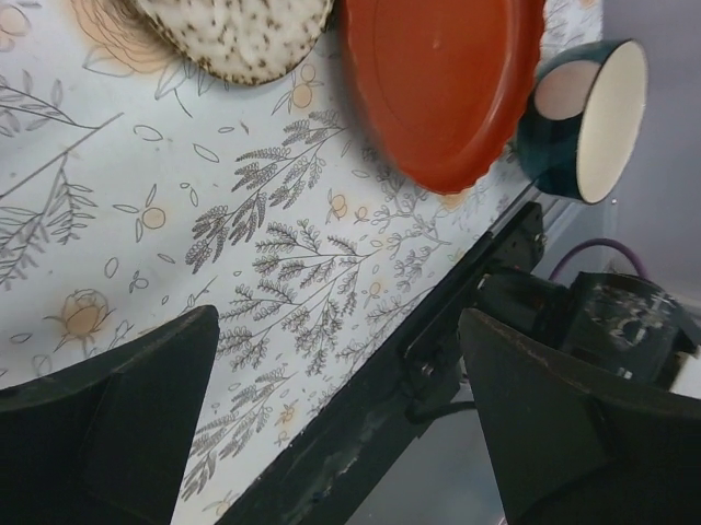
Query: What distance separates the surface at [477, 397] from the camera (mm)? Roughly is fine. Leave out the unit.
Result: 130
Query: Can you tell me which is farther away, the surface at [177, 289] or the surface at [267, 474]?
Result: surface at [267, 474]
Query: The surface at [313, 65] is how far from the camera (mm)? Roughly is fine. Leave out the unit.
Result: 203
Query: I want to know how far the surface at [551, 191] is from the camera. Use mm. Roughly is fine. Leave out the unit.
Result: 320
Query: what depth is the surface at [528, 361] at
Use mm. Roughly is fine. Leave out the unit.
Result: 95
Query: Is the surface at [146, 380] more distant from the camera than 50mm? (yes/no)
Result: yes
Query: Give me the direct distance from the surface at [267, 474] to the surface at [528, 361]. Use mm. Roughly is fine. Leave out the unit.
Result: 222
